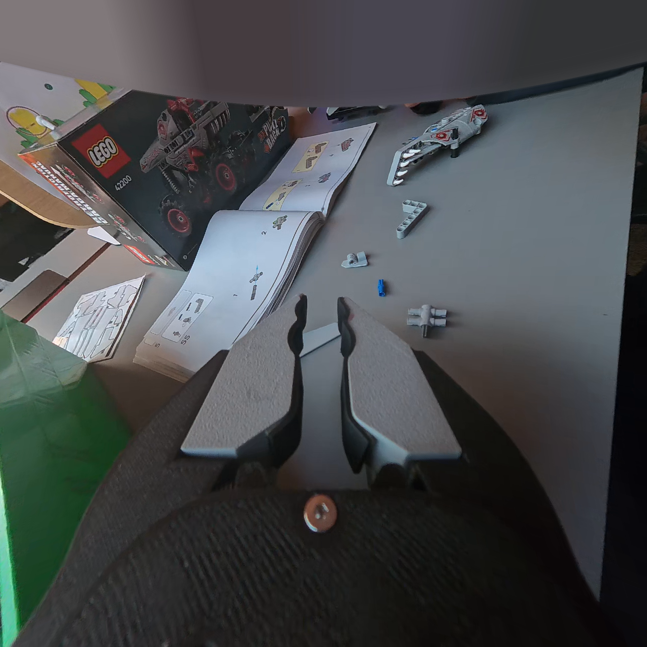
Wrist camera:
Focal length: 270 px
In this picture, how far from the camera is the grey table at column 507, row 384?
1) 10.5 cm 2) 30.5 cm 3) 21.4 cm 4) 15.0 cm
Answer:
4
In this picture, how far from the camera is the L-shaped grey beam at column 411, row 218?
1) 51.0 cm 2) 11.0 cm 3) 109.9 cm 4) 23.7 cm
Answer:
4
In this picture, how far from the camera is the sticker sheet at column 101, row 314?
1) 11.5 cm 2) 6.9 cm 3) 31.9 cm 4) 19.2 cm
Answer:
3
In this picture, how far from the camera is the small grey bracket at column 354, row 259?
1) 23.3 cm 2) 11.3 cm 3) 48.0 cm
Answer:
1
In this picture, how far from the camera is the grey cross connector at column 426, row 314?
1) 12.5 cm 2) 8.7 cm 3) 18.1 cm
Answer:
3
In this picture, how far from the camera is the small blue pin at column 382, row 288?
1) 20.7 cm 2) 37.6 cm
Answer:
1
